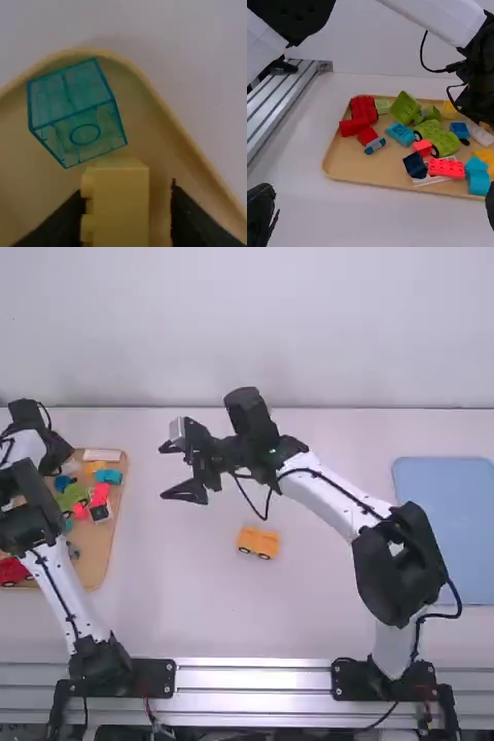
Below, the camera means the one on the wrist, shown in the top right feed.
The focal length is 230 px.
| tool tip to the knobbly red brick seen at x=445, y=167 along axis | 25cm |
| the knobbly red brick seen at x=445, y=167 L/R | right |
